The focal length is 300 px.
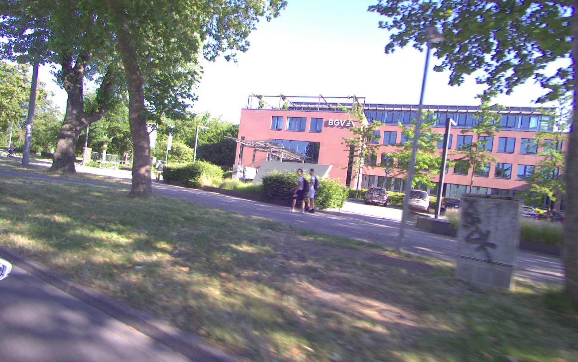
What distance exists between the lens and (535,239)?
917 centimetres

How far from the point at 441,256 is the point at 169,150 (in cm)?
3691

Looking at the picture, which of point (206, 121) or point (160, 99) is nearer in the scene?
point (160, 99)

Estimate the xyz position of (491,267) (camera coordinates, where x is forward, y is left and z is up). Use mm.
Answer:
(4503, -3049, -1141)

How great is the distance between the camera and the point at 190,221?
7.79 metres

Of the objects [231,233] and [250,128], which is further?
[250,128]

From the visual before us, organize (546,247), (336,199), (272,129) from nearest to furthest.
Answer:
1. (546,247)
2. (336,199)
3. (272,129)

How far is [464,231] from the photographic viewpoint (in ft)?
15.5

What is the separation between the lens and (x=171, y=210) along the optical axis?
29.2 feet

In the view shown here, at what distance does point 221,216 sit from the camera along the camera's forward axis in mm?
8807

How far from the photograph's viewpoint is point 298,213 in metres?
12.4

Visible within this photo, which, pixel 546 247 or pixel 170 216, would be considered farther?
pixel 546 247

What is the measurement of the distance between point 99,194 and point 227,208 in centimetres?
458

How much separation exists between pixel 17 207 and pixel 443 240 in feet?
39.2

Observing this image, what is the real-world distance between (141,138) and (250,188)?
7070 mm

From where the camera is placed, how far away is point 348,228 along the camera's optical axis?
31.4 ft

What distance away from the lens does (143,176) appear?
10380 mm

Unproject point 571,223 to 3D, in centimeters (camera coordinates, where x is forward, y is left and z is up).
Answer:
(372, -352, -41)

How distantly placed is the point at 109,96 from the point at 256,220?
1590 centimetres

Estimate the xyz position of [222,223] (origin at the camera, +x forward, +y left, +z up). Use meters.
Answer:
(7.59, 1.74, -0.86)

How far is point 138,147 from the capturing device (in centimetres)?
1017

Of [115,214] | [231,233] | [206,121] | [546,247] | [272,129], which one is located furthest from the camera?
[206,121]

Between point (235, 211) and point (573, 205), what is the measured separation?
853 centimetres
